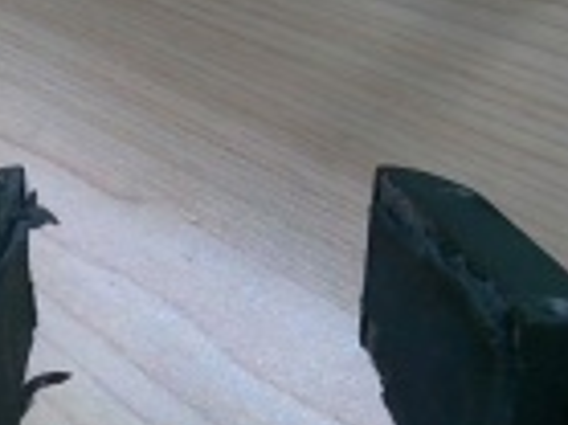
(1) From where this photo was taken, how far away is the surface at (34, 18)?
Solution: approx. 0.215m
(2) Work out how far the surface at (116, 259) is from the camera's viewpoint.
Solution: approx. 0.180m
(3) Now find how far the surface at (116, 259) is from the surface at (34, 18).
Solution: approx. 0.073m
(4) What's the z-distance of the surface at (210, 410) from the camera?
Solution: approx. 0.164m
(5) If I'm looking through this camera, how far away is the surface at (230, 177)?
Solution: approx. 0.187m
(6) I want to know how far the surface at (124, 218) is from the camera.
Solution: approx. 0.185m
